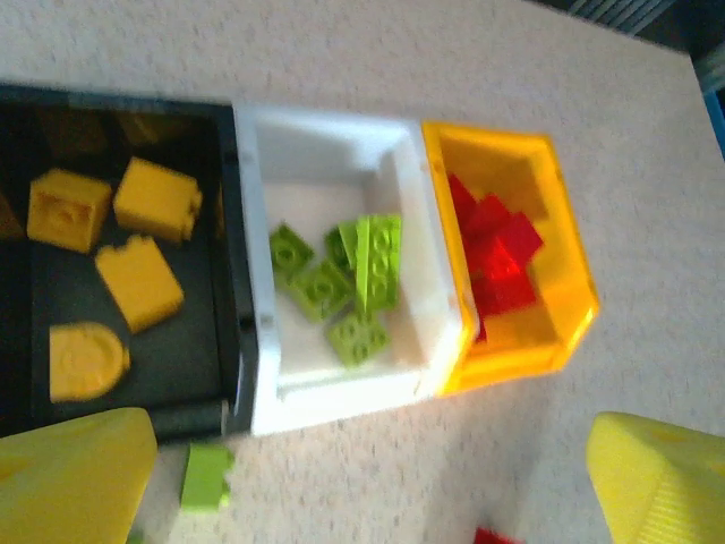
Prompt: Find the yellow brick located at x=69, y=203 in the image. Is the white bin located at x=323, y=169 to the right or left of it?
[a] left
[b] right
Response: b

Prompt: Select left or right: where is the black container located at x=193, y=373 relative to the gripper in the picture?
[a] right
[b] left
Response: b

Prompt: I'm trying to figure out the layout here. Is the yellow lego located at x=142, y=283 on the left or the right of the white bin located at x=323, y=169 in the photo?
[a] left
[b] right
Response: a

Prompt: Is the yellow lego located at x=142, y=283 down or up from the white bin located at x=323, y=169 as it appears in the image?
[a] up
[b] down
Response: b

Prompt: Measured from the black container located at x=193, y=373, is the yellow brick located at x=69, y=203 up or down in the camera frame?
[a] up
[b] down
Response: a

